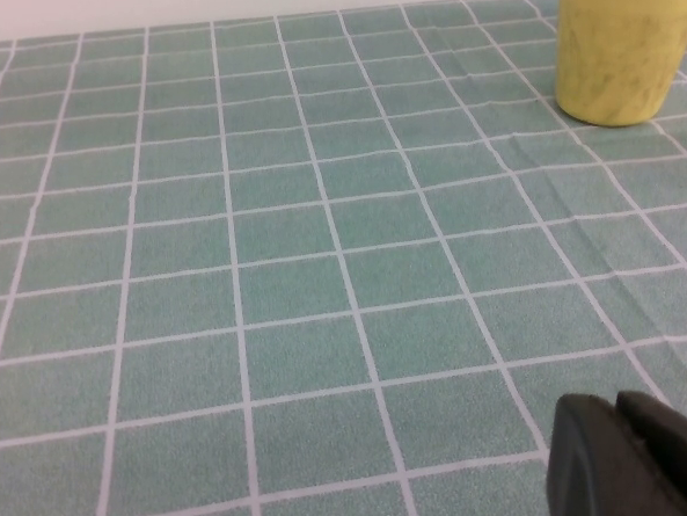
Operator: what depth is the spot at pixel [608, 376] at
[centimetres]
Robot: 27.3 centimetres
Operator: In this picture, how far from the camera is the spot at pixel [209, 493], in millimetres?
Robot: 237 millimetres
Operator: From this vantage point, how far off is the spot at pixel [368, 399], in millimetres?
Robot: 267 millimetres
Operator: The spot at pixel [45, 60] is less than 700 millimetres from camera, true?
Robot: Yes
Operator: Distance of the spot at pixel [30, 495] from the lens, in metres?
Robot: 0.239 metres
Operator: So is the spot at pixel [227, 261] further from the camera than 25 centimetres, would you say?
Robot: Yes
